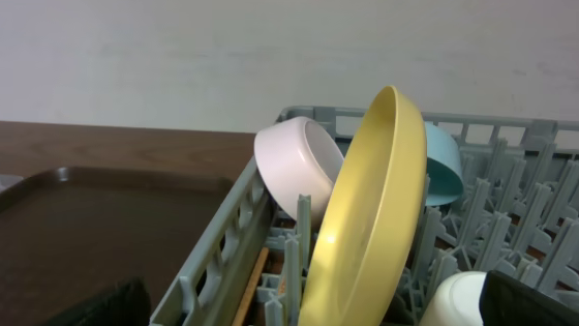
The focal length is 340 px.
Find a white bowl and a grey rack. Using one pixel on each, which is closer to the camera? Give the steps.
White bowl: pixel (298, 155), depth ≈ 31.0 cm
Grey rack: pixel (544, 236), depth ≈ 35.6 cm
Compare the depths: 31.0 < 35.6
Answer: white bowl
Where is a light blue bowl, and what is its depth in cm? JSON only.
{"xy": [443, 180], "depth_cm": 35.0}
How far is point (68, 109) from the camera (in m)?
0.639
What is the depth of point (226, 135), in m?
0.618
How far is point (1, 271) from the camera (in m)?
0.324
